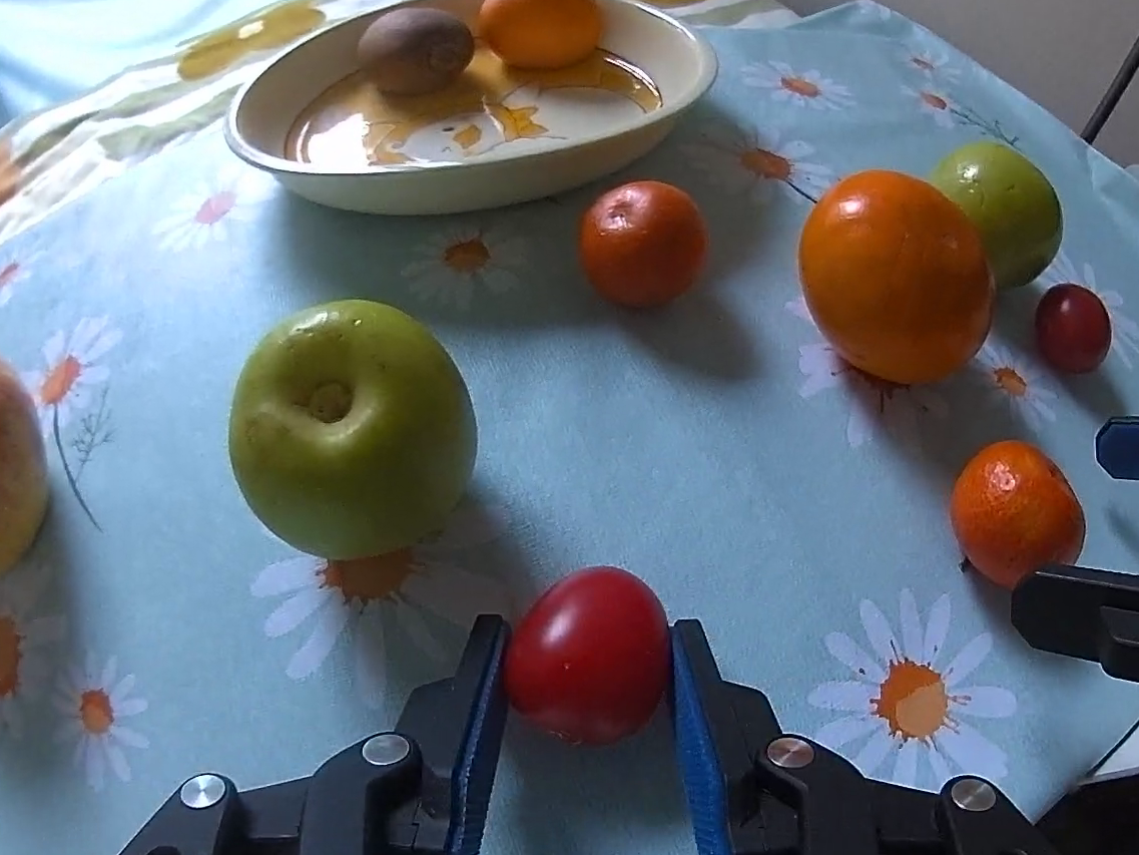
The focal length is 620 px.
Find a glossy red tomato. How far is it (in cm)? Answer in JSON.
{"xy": [587, 655], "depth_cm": 10.2}
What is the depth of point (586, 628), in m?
0.10
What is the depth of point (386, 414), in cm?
10.5
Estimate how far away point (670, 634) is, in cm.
11.7
